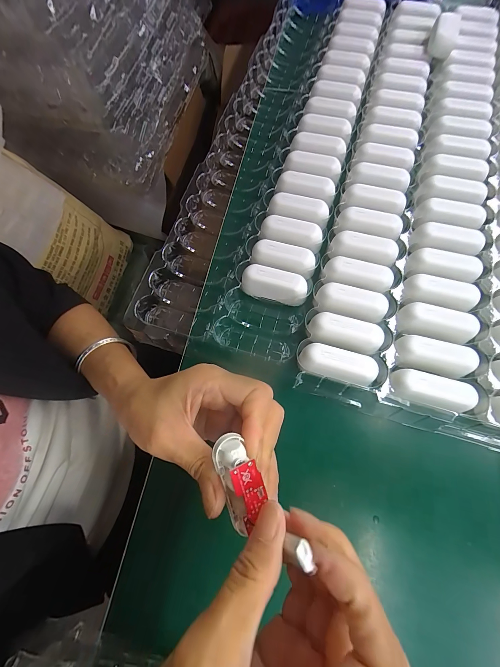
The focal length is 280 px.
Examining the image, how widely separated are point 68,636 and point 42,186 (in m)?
0.706

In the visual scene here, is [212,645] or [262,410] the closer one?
[212,645]

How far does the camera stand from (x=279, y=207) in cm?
28.8

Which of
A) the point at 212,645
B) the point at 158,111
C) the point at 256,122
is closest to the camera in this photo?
the point at 212,645

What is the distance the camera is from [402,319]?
0.808 ft

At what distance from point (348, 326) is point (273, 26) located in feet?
1.387

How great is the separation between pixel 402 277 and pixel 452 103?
23.1 cm

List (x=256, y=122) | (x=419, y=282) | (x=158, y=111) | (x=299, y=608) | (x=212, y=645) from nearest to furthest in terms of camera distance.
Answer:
(x=212, y=645) → (x=299, y=608) → (x=419, y=282) → (x=256, y=122) → (x=158, y=111)

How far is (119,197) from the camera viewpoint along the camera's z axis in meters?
0.863

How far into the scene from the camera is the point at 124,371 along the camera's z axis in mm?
238

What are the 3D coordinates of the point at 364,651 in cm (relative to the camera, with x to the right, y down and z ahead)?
(4.0, 11.1, 9.7)

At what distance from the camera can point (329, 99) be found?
322 millimetres

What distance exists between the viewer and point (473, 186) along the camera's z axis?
0.282 meters

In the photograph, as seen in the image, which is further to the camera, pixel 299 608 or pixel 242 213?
pixel 242 213

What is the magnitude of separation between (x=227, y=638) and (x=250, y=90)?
492 millimetres

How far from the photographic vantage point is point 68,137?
701mm

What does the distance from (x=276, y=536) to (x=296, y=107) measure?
1.423 ft

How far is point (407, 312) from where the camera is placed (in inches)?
9.63

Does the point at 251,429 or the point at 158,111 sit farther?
the point at 158,111

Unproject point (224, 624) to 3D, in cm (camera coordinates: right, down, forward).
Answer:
(-1.0, 11.3, 10.9)

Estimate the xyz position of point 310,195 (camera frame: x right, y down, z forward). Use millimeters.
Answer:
(63, -142, 288)

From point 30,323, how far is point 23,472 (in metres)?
0.136

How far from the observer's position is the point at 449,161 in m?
0.292
